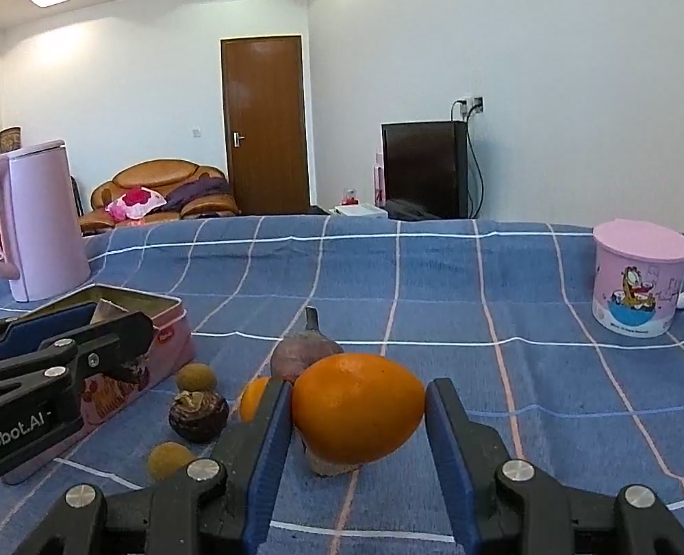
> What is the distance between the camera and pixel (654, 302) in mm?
288 millimetres
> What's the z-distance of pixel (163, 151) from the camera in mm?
3965 millimetres
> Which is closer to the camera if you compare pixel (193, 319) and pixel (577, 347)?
pixel (577, 347)
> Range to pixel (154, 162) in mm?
3740 millimetres
